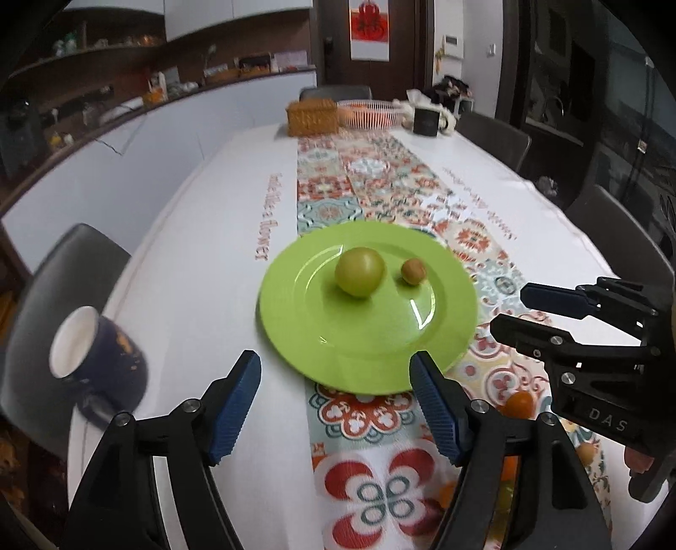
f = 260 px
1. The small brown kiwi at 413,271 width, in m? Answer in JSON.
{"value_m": 0.027}
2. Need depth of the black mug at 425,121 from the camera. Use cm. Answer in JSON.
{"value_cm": 67.2}
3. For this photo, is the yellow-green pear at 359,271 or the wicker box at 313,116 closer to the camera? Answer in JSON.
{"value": "yellow-green pear"}
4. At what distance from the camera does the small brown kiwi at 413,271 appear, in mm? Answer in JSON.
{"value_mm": 257}
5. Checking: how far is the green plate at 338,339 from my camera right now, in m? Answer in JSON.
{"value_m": 0.230}
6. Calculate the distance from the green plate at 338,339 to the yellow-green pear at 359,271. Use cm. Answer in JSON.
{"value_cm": 6.3}
